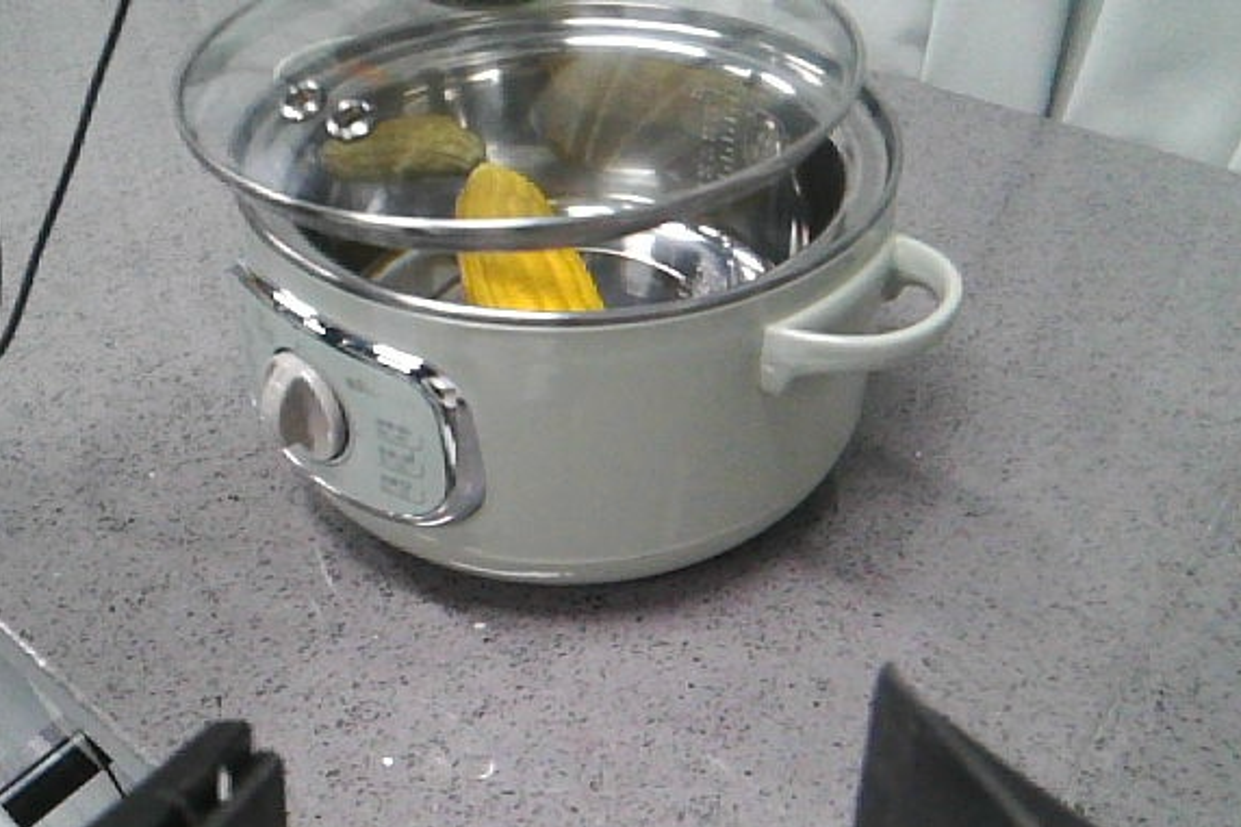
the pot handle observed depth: 0.321 metres.
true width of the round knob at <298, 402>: 0.037 metres.
